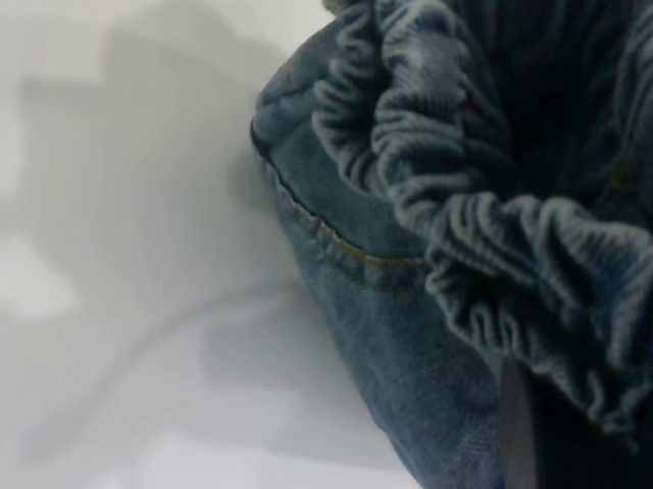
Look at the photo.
**Question:** Tell me by how much the surface at <99, 449> is farther from the camera than the surface at <514, 393>.
**Answer:** roughly 8.3 cm

**Question:** Next, the distance between the surface at <112, 320> and the surface at <74, 240>.
**Answer:** roughly 2.8 cm

**Question:** In this picture, how far from the camera is the surface at <2, 297>?
**Answer:** roughly 18.8 cm

**Question:** Tell me how far it is between the surface at <324, 372> and the surface at <2, 297>.
**Answer:** roughly 11.8 cm

**Question:** The surface at <119, 133> or the surface at <324, 372>, which one's closer?
**Answer:** the surface at <119, 133>

**Question:** The surface at <119, 133> is how far from the surface at <99, 449>?
**Answer:** roughly 10.4 cm

